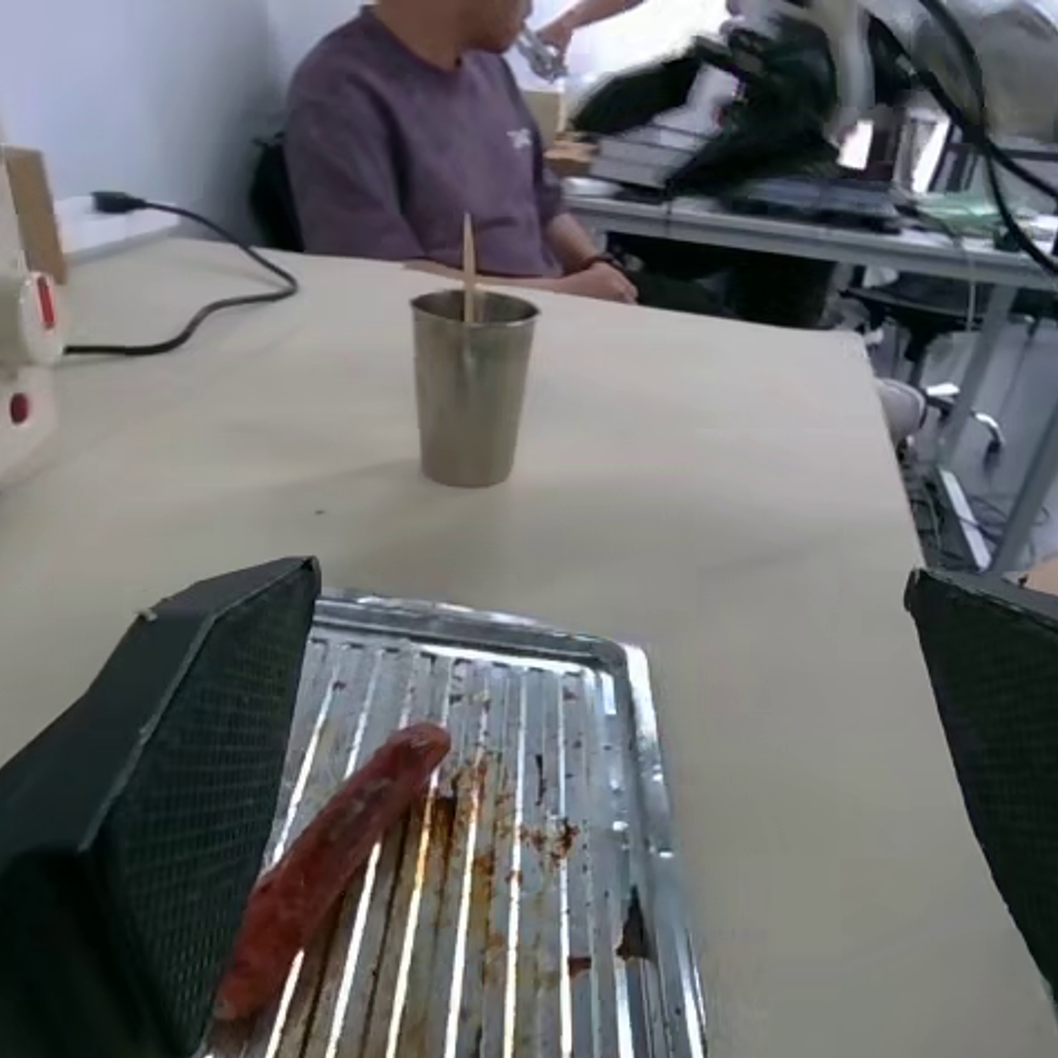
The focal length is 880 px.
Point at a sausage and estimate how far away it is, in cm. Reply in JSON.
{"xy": [293, 898], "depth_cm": 21.9}
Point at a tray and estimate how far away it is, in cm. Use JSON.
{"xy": [512, 931], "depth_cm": 23.1}
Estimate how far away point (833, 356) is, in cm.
79.6
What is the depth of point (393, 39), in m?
1.13
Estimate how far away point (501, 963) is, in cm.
22.3
